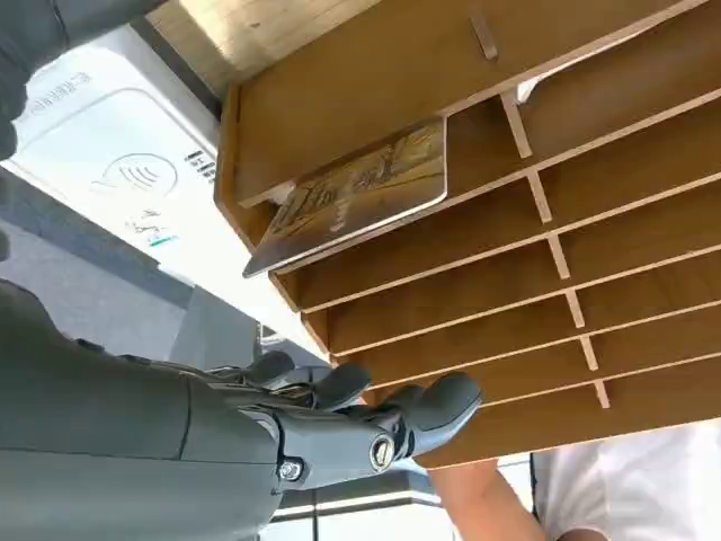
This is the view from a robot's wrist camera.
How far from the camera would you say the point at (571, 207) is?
171 mm
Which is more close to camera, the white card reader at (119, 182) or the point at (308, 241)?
The point at (308, 241)
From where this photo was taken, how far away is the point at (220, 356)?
1353 mm
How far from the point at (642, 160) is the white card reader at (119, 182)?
208 mm
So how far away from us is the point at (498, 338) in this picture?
211 mm
